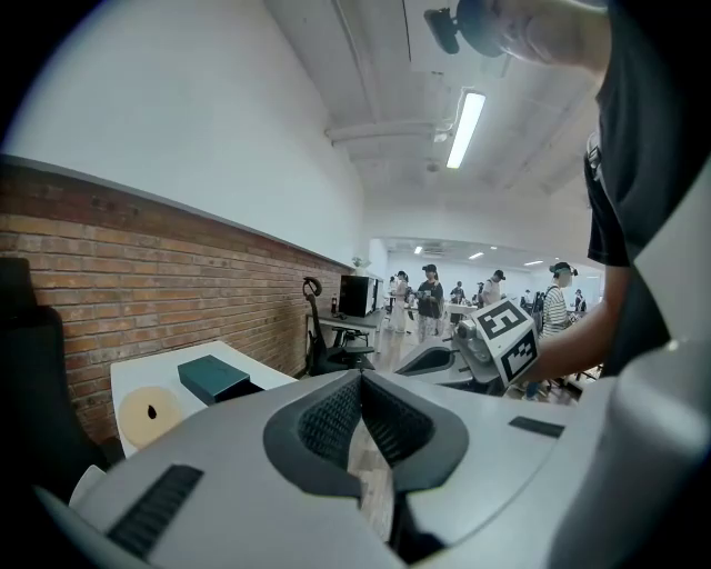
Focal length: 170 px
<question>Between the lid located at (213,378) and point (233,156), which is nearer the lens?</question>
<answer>Looks like the lid located at (213,378).</answer>
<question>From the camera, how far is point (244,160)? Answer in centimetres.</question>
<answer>Its depth is about 75.7cm.</answer>
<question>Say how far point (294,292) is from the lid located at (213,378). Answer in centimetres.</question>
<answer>Best guess: 128.0cm.</answer>
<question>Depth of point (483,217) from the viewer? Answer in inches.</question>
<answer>Point (483,217) sits about 105.1in away.</answer>
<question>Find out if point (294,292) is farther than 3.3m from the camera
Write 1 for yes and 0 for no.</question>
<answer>0</answer>
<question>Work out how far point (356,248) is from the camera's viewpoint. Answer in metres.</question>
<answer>It's 3.114m away.</answer>
